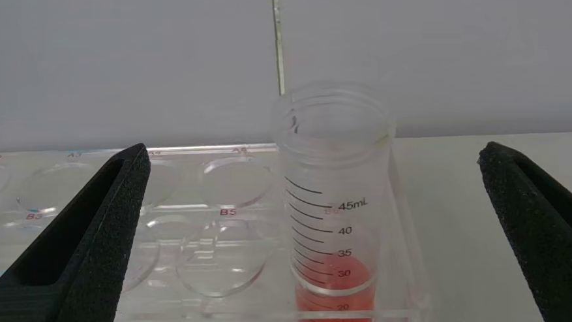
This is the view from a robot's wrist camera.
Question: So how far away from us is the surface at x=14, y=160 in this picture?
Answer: roughly 0.32 m

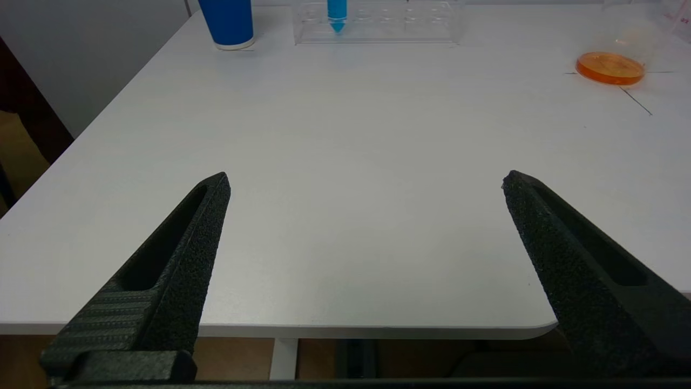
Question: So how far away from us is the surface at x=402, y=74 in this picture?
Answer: roughly 0.44 m

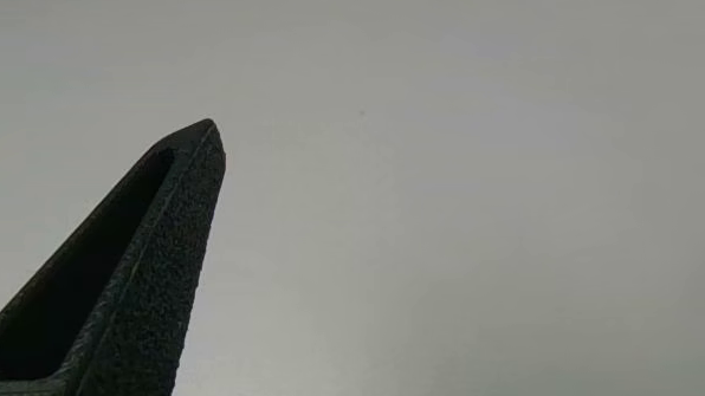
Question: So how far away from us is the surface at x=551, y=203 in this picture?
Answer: roughly 0.27 m

